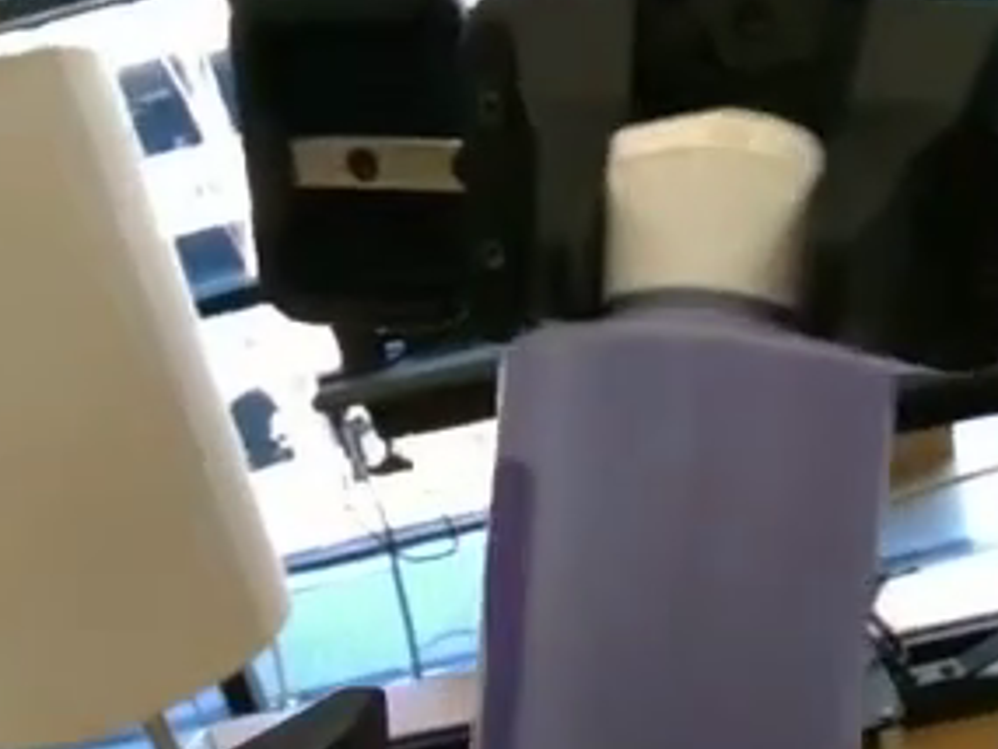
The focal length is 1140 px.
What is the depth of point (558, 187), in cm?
15.7
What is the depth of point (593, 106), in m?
0.175
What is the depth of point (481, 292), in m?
0.206
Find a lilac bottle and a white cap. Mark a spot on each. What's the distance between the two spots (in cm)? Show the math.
Lilac bottle: at (695, 446), depth ~ 12.7 cm
White cap: at (709, 169), depth ~ 14.0 cm
Gap across the image ~ 3.6 cm
Depth gap = 14.0 - 12.7 = 1.3 cm
Distance = sqrt(gap across the image**2 + depth gap**2) = sqrt(3.6**2 + 1.3**2) = 3.8 cm
